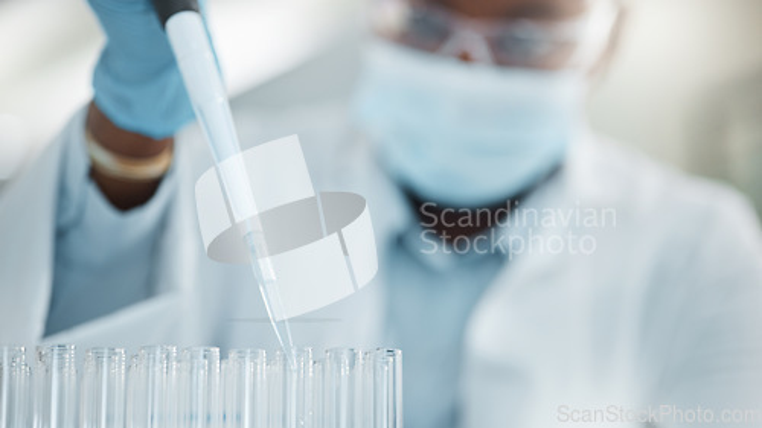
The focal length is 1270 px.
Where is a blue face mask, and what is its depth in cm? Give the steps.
Position in the image: (464, 122)
Opposite edges: (354, 107), (573, 137)
Size in pixels = √((573 - 354)² + (137 - 107)²) = 221 px
Actual size ≈ 15.5 cm
Distance from the camera = focal length × actual size / size in pixels = 1270 × 15.5 / 221 = 89.1 cm
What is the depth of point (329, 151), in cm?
90.5
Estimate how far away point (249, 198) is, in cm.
73.8
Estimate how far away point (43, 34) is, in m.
0.982
